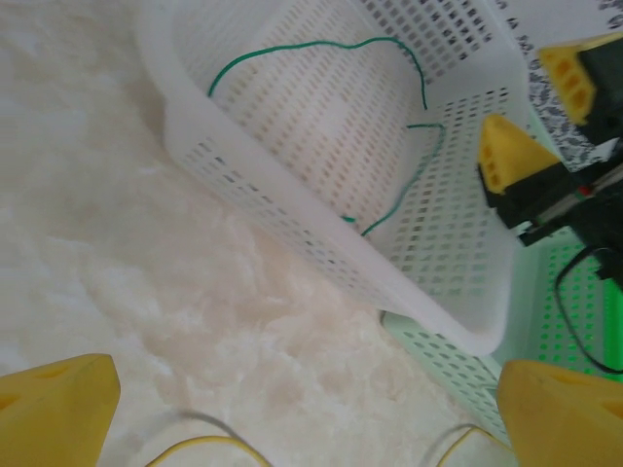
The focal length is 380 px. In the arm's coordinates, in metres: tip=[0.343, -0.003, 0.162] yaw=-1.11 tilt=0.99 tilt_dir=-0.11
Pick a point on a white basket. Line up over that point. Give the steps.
White basket: pixel (302, 140)
Where the gripper would land: (129, 368)
Error right in the picture ≈ 0.105 m
Error up in the picture ≈ 0.175 m
Picture right, in the arm's axes = (cos(yaw), sin(yaw)) = (cos(-1.11), sin(-1.11)) = (0.445, -0.896)
Picture up, in the arm's axes = (-sin(yaw), cos(yaw)) = (0.896, 0.445)
Move = error right × picture right + error up × picture up = 0.105 × (0.445, -0.896) + 0.175 × (0.896, 0.445) = (0.204, -0.016) m
Goal = tip + move = (0.343, -0.003) + (0.204, -0.016) = (0.547, -0.019) m
Distance to move = √(0.204² + (-0.016)²) = 0.205 m
Lined up to begin with (within 0.02 m)? 0.205 ≥ 0.02, so no
